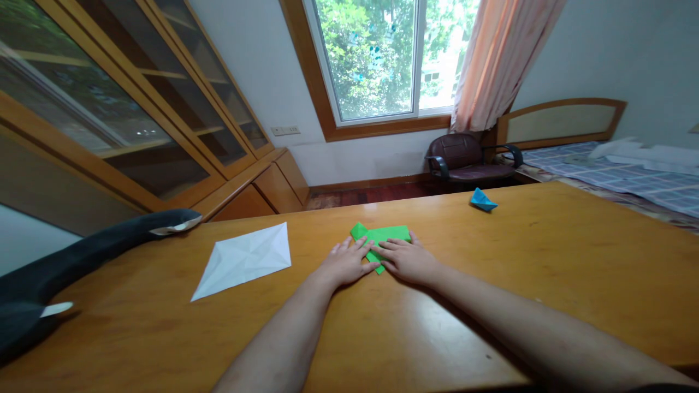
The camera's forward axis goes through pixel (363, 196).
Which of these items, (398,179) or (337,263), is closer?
(337,263)

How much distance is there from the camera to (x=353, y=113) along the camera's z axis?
171.33 inches

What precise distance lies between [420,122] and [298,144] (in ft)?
3.907

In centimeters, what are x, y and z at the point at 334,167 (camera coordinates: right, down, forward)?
(-30.1, -40.7, 179.6)

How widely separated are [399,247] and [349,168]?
1.561 m

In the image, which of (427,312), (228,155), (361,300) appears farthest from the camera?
(228,155)

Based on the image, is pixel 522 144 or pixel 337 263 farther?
pixel 522 144

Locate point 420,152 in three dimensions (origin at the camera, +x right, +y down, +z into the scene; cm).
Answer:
(59.3, -60.7, 179.2)

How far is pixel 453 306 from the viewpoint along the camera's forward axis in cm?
27.9

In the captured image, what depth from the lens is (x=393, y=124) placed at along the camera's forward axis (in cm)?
158.5

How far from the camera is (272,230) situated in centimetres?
53.9

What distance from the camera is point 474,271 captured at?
1.151 ft

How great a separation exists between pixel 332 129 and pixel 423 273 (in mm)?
1604

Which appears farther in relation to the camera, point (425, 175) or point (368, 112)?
point (368, 112)

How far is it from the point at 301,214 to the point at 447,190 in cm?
181.5

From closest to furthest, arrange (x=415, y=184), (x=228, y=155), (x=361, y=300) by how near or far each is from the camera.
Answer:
(x=361, y=300), (x=228, y=155), (x=415, y=184)

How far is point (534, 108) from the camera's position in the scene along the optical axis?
56.63 inches

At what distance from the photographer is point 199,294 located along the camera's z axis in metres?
0.367

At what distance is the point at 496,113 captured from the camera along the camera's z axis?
4.694 feet

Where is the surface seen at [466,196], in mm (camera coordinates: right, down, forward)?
(351, 3, 585)

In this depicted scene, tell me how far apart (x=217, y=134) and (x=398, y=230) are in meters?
1.851

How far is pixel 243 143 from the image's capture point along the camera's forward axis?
1.172 metres

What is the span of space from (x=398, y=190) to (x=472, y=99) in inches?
47.18
